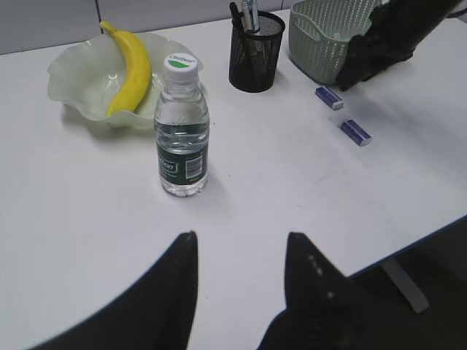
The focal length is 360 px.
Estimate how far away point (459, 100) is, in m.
0.62
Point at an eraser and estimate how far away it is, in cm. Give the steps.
Position in the image: (323, 92)
Edge pixels: (318, 88), (341, 107)
Span in pixels = sqrt((341 - 318)**2 + (107 - 88)**2) = 30 px
True span ~ 5.0 cm
Distance = focal length * true span / span in pixels = 360 * 5.0 / 30 = 60.0 cm
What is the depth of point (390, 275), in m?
1.16
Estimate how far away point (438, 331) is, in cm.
106.8
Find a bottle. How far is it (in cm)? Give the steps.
Position in the image: (182, 114)
Edge pixels: (155, 125), (209, 125)
Span in pixels = 209 - 155 = 54 px
True span ~ 5.4 cm
Distance = focal length * true span / span in pixels = 360 * 5.4 / 54 = 36.0 cm
